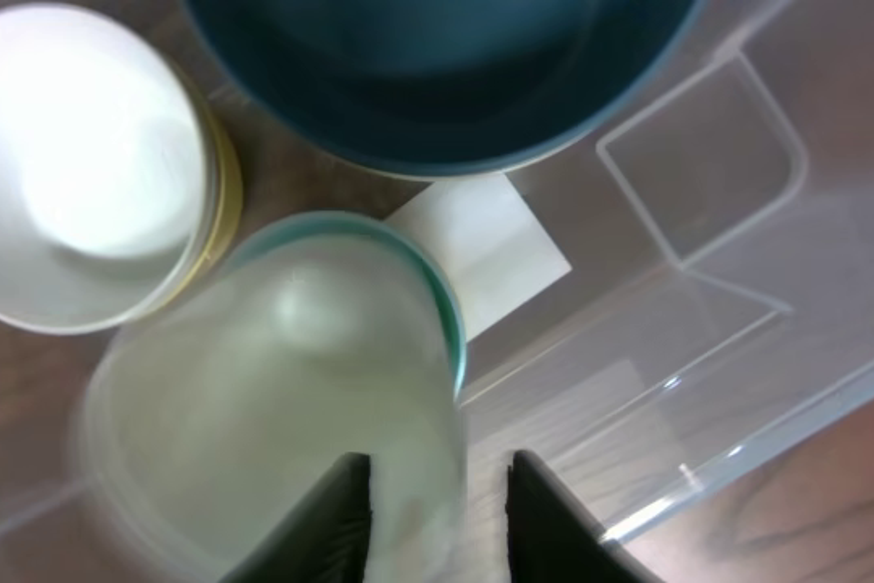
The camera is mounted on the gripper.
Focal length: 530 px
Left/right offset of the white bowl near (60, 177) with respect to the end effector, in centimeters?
For the white bowl near (60, 177): 16.7cm to the left.
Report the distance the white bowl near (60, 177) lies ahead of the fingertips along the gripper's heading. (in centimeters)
About 16.6cm, forward only.
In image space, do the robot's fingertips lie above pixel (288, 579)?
Yes.
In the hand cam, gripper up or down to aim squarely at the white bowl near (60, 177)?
It's up.
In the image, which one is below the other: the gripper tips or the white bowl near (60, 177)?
In the image, the gripper tips are below the white bowl near (60, 177).
